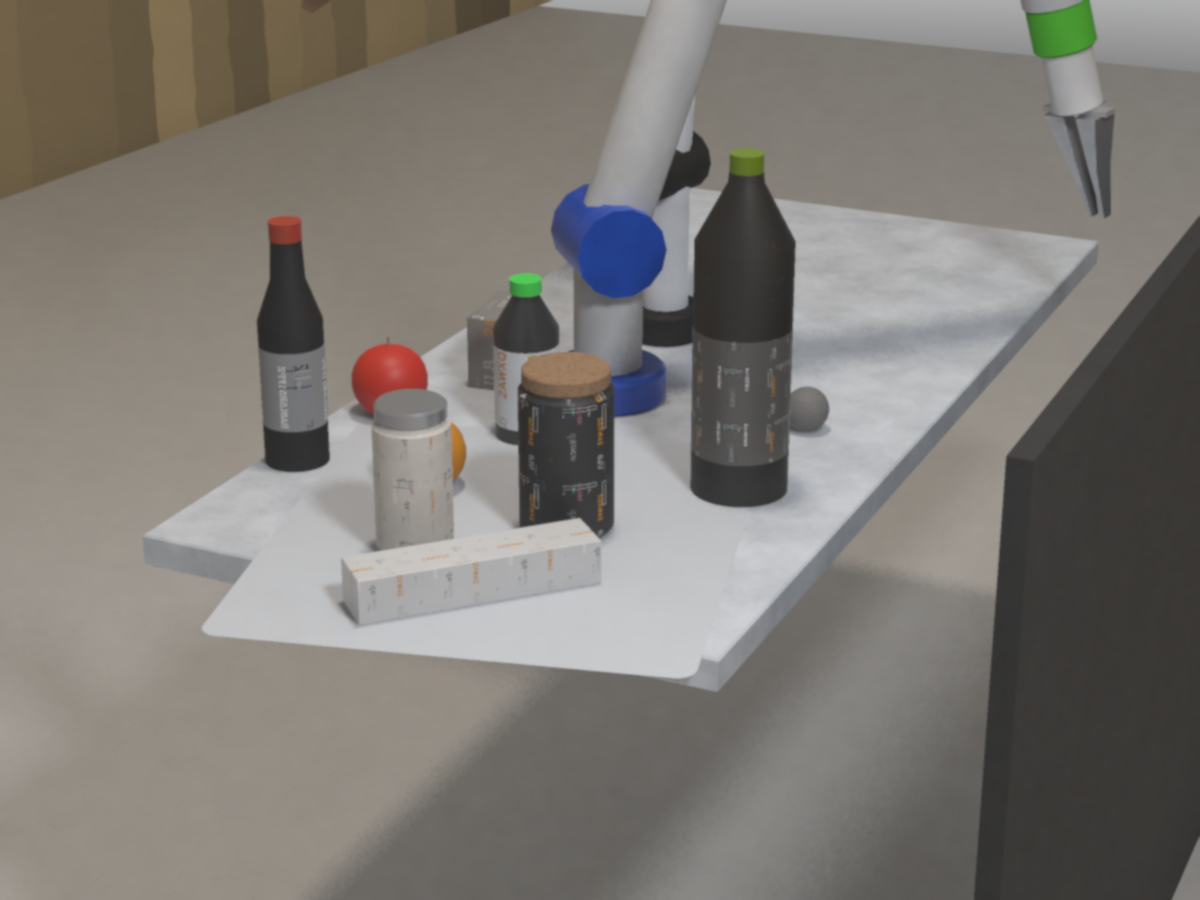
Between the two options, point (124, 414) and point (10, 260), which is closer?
point (124, 414)

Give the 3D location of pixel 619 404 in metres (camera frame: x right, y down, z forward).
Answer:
(0.019, -0.044, 2.251)

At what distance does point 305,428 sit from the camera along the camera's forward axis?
2119 millimetres

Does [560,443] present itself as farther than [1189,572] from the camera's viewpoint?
No

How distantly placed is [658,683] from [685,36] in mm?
1124

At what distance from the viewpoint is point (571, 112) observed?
5.765 metres

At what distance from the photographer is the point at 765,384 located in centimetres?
201.9

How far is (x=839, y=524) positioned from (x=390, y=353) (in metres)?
0.483

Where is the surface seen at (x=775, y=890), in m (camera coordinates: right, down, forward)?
(0.196, 0.492, 2.600)

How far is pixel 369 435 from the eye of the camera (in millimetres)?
2215

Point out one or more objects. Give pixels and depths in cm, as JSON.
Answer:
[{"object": "jar", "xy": [412, 469], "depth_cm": 191.9}, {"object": "box", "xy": [470, 571], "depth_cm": 186.9}]

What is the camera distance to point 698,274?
200.4 centimetres

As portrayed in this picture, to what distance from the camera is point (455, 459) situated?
206.9 centimetres

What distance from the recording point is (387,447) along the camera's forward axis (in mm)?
1917

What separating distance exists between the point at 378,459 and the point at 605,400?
19.6 cm

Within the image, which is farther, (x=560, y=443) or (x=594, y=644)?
(x=560, y=443)

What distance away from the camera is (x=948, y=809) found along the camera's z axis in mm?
2757

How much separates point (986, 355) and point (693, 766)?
2.332ft
